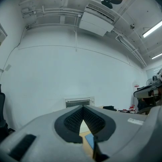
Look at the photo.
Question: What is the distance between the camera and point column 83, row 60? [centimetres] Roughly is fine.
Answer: Approx. 106 cm.

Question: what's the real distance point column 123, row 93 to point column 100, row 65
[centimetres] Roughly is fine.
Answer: Approx. 115 cm.

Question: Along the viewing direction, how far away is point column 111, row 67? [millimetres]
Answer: Approx. 1290 mm.

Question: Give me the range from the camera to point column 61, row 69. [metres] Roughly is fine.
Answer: Approx. 0.90 m.

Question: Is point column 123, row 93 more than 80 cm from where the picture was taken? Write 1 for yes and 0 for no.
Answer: 1

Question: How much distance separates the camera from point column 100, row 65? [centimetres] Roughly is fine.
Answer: Approx. 118 cm.

